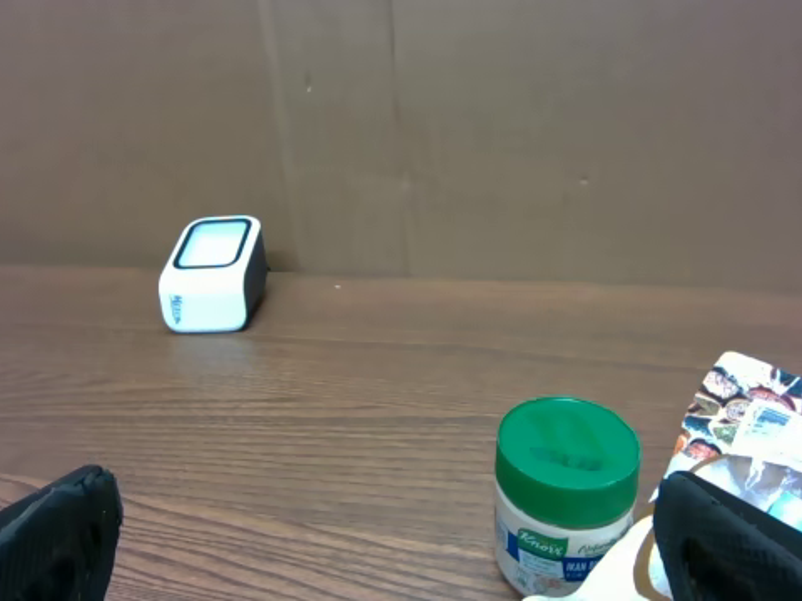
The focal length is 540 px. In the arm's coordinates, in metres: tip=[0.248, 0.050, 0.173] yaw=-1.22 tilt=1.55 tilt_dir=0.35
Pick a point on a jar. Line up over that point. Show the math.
Jar: pixel (567, 444)
Where the gripper would land: below the image
Gap right in the image ≈ 0.071 m
Gap up in the image ≈ 0.125 m
Image right, in the arm's axes = (cos(yaw), sin(yaw)) = (cos(-1.22), sin(-1.22)) = (0.344, -0.939)
Image up, in the arm's axes = (-sin(yaw), cos(yaw)) = (0.939, 0.344)
Move = gap right × image right + gap up × image up = 0.071 × (0.344, -0.939) + 0.125 × (0.939, 0.344) = (0.142, -0.024) m
New position = tip + move = (0.248, 0.050) + (0.142, -0.024) = (0.390, 0.026) m
Length of the move = √(0.142² + (-0.024)²) = 0.144 m
Already lined up (within 0.02 m)? 0.144 ≥ 0.02, so no
